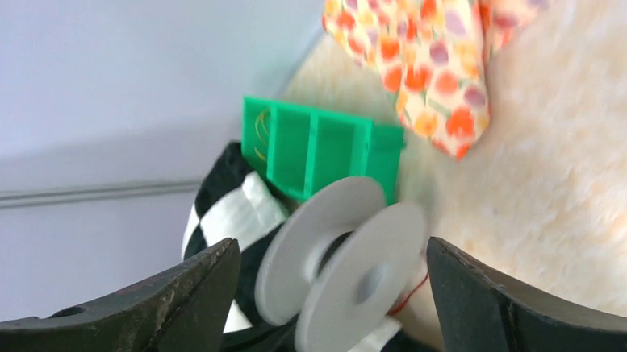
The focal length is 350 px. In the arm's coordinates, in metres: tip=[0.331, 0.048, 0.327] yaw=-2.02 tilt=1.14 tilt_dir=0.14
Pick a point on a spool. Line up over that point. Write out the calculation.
Spool: pixel (340, 262)
Spot straight below the gripper: (571, 214)
Error right in the picture ≈ -0.124 m
Error up in the picture ≈ -0.041 m
Picture right, in the arm's axes = (cos(yaw), sin(yaw)) = (cos(-2.02), sin(-2.02)) = (-0.434, -0.901)
Picture up, in the arm's axes = (-sin(yaw), cos(yaw)) = (0.901, -0.434)
Move = error right · picture right + error up · picture up = -0.124 · (-0.434, -0.901) + (-0.041) · (0.901, -0.434) = (0.017, 0.130) m
New position = tip + move = (0.331, 0.048) + (0.017, 0.130) = (0.348, 0.178) m
Length of the move = √(0.017² + 0.130²) = 0.131 m
Lined up already (within 0.02 m)? 0.131 ≥ 0.02, so no
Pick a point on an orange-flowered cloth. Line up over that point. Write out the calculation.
Orange-flowered cloth: pixel (428, 42)
Spot straight below the gripper: (571, 214)
Error right in the picture ≈ -0.125 m
Error up in the picture ≈ 0.194 m
Picture right, in the arm's axes = (cos(yaw), sin(yaw)) = (cos(-2.02), sin(-2.02)) = (-0.434, -0.901)
Picture up, in the arm's axes = (-sin(yaw), cos(yaw)) = (0.901, -0.434)
Move = error right · picture right + error up · picture up = -0.125 · (-0.434, -0.901) + 0.194 · (0.901, -0.434) = (0.229, 0.028) m
New position = tip + move = (0.331, 0.048) + (0.229, 0.028) = (0.560, 0.076) m
Length of the move = √(0.229² + 0.028²) = 0.231 m
Lined up already (within 0.02 m)? 0.231 ≥ 0.02, so no
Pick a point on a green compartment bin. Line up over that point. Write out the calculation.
Green compartment bin: pixel (310, 147)
Spot straight below the gripper: (571, 214)
Error right in the picture ≈ -0.329 m
Error up in the picture ≈ 0.091 m
Picture right, in the arm's axes = (cos(yaw), sin(yaw)) = (cos(-2.02), sin(-2.02)) = (-0.434, -0.901)
Picture up, in the arm's axes = (-sin(yaw), cos(yaw)) = (0.901, -0.434)
Move = error right · picture right + error up · picture up = -0.329 · (-0.434, -0.901) + 0.091 · (0.901, -0.434) = (0.225, 0.257) m
New position = tip + move = (0.331, 0.048) + (0.225, 0.257) = (0.556, 0.305) m
Length of the move = √(0.225² + 0.257²) = 0.342 m
Lined up already (within 0.02 m)? 0.342 ≥ 0.02, so no
